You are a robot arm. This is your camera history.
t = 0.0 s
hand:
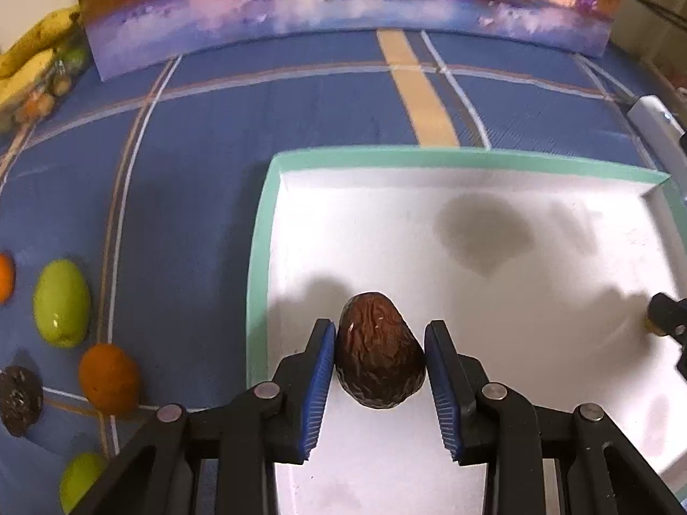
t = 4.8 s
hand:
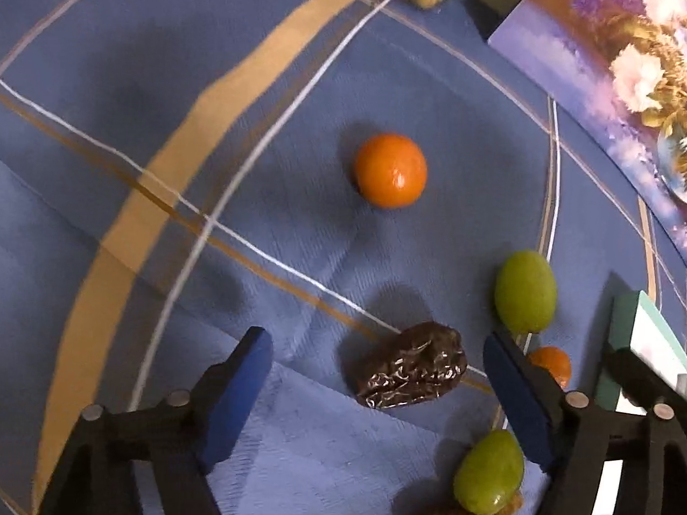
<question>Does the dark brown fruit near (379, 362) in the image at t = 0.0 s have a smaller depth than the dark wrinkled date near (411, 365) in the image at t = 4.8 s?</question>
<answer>yes</answer>
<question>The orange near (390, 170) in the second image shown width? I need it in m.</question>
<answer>approx. 0.04 meters</answer>
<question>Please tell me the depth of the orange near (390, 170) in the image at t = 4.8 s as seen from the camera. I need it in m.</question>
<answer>approx. 0.15 meters</answer>
